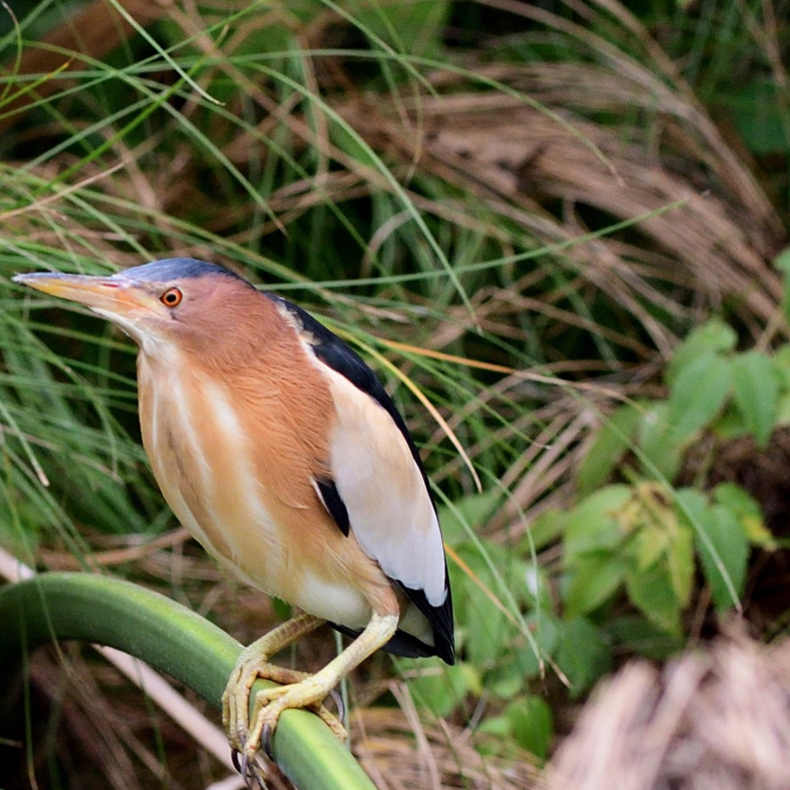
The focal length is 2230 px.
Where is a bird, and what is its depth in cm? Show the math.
Position in the image: (278, 475)
Edges: (165, 263), (377, 649)
Span in pixels = sqrt((377 - 165)**2 + (649 - 263)**2) = 440 px
Real span ~ 16.5 cm
Depth = focal length * real span / span in pixels = 2230 * 16.5 / 440 = 83.6 cm
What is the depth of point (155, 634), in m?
0.777
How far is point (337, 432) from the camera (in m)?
0.840
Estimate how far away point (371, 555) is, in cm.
84.9
